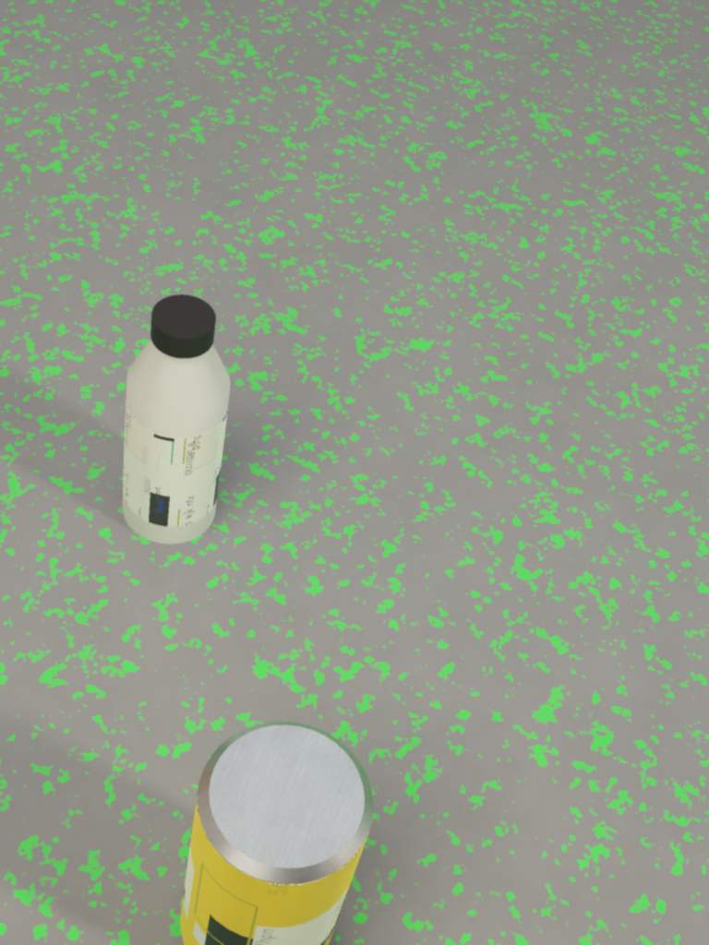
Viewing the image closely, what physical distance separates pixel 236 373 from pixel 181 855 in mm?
309

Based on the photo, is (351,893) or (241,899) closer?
(241,899)

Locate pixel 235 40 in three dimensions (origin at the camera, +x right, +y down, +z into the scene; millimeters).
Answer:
(-93, -338, 1039)

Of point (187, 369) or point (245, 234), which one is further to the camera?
point (245, 234)

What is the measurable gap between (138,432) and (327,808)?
238 mm

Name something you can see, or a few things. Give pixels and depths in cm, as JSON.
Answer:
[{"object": "can", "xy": [274, 838], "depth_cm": 48.1}]

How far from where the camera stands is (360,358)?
0.828 m

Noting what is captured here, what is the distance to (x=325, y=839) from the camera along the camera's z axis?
0.484 meters

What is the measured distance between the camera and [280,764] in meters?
0.501

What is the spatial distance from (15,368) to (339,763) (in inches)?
14.76

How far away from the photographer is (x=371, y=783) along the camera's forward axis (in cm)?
63.8

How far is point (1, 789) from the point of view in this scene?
1.992 ft

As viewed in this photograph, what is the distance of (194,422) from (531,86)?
21.69 inches

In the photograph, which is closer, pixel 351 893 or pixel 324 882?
pixel 324 882

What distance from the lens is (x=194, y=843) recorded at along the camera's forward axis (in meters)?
0.507

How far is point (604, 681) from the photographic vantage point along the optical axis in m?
0.697

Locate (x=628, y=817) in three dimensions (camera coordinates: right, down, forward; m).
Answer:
(0.133, 0.168, 0.647)

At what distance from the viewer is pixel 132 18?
103.7 cm
